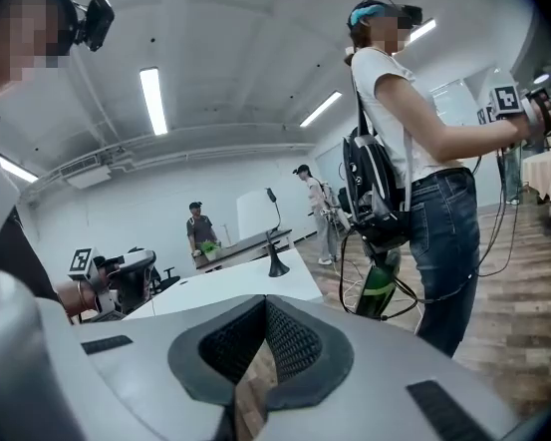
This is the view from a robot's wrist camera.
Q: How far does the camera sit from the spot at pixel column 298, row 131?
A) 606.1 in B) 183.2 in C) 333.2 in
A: B
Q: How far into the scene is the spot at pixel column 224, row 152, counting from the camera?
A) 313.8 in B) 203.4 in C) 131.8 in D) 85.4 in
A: C
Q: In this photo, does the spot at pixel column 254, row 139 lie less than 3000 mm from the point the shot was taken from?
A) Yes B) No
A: B
